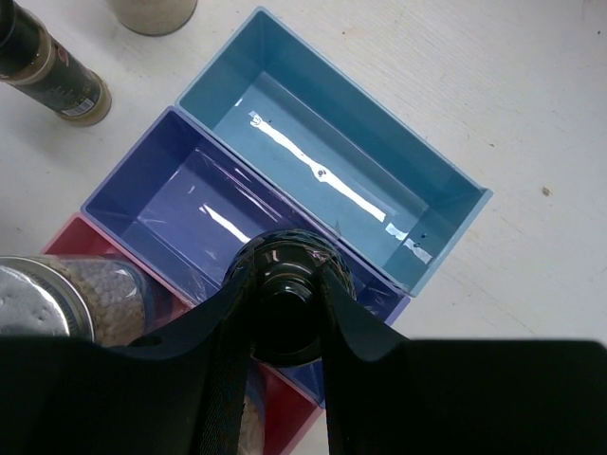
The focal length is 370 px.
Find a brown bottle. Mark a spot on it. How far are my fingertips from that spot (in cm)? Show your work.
Where the fingertips would meet: pixel (288, 274), depth ~ 14.9 cm
Brown bottle: pixel (36, 65), depth ~ 19.1 cm
Forward = object depth - fingertip depth = 19.1 - 14.9 = 4.2 cm
Right of the fingertips ~ -13.3 cm
Down from the fingertips ~ -10.4 cm
Total distance = sqrt(forward**2 + right**2 + down**2) = sqrt(4.2**2 + (-13.3)**2 + (-10.4)**2) = 17.4 cm
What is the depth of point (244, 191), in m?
0.266
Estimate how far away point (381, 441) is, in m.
0.041
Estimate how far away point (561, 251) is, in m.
0.285
